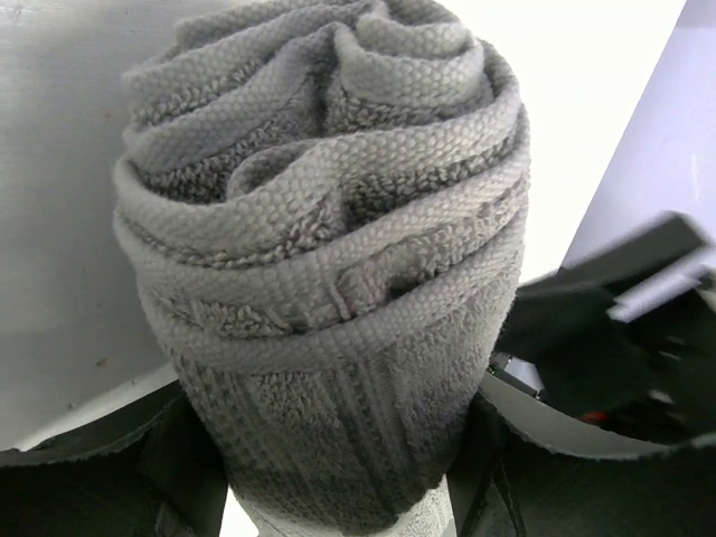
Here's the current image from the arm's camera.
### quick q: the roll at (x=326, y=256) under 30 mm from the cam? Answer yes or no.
no

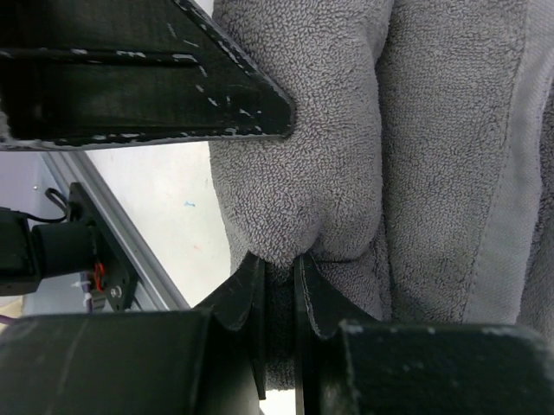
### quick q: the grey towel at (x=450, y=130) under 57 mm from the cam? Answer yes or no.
no

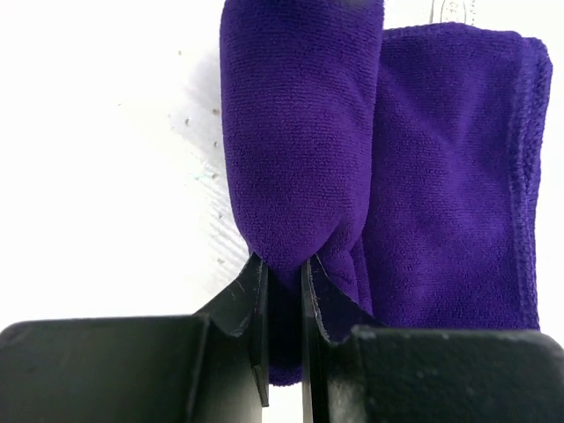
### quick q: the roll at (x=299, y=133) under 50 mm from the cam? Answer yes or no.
no

